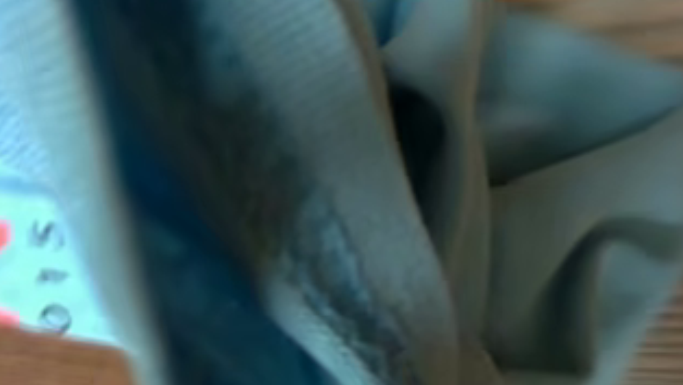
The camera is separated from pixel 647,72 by 179mm.
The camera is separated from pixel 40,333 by 287mm.
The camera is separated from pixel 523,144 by 188mm.
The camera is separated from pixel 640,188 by 182mm.
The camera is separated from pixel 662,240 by 186mm.
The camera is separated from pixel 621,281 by 189mm.
